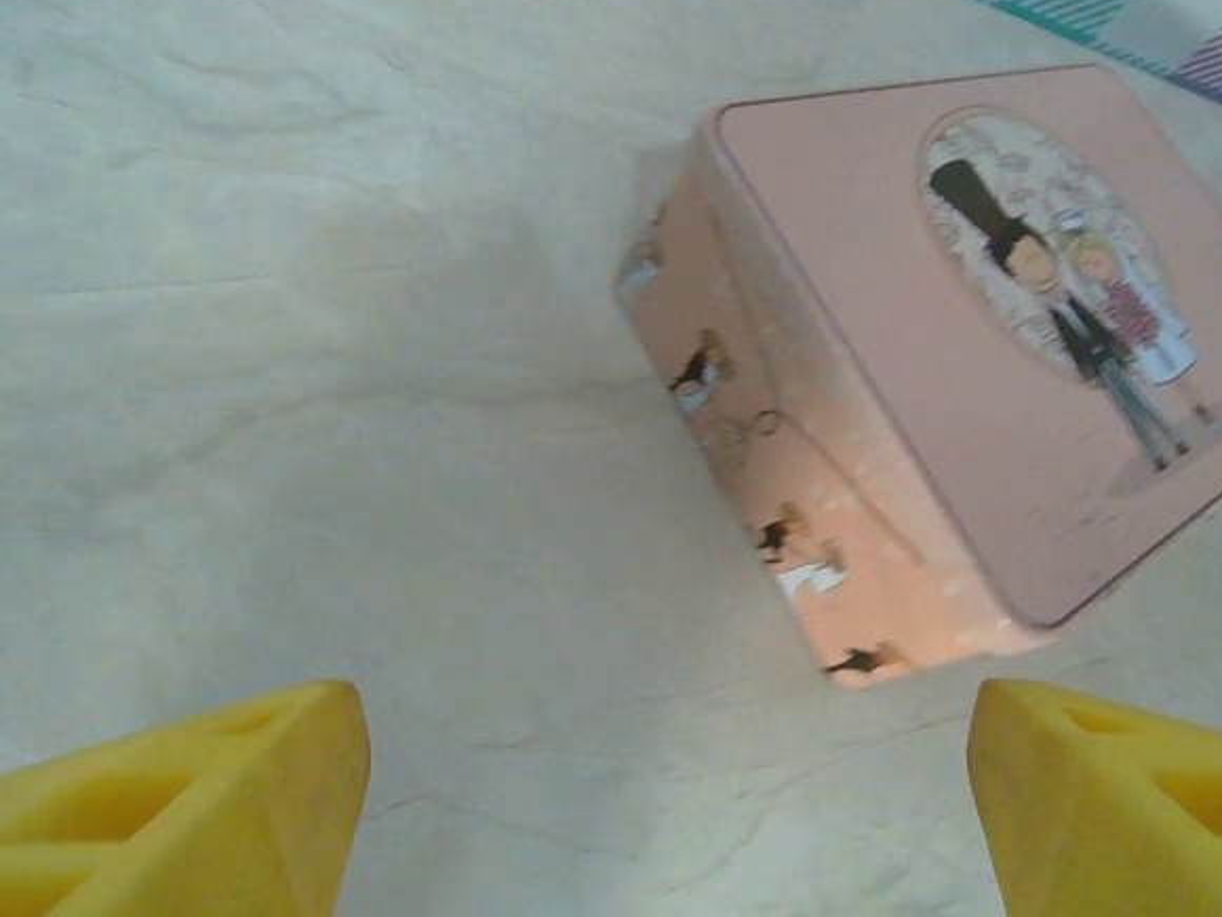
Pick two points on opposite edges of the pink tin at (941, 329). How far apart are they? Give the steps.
True size ≈ 17.3 cm
Opposite edges: (770, 101), (1123, 571)
Size in the image = sqrt((1123 - 770)^2 + (571 - 101)^2) = 588 px
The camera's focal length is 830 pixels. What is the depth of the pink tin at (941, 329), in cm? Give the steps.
Depth = focal length * true size / size in the image = 830 * 17.3 / 588 = 24.4 cm
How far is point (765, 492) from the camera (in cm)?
27.2
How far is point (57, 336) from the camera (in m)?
0.227
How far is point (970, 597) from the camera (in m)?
0.213
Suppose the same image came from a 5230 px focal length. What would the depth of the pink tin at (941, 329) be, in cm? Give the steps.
Depth = focal length * true size / size in the image = 5230 * 17.3 / 588 = 153.9 cm
